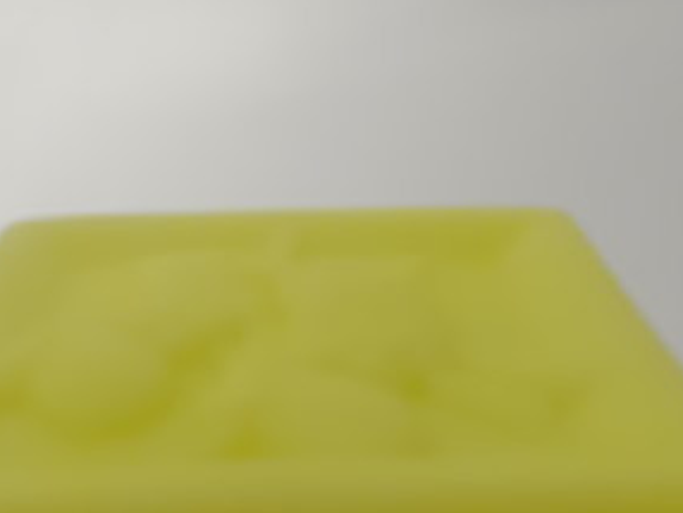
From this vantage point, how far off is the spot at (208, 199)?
35.6 cm

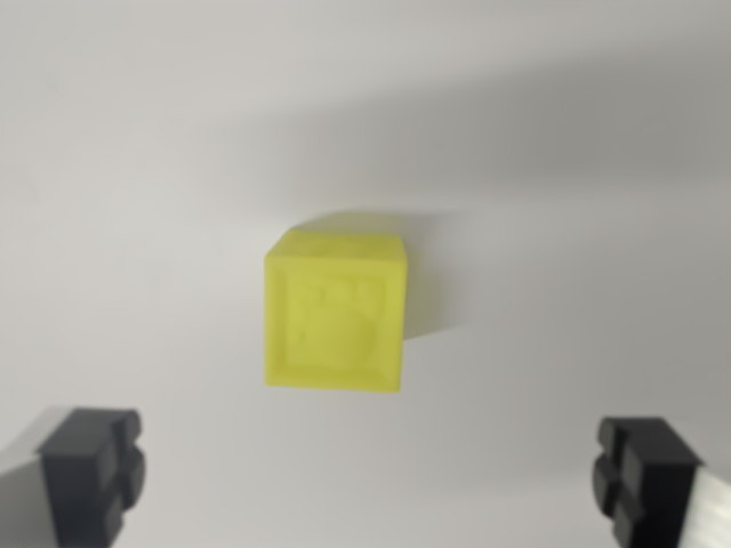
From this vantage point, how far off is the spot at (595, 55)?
24.4 cm

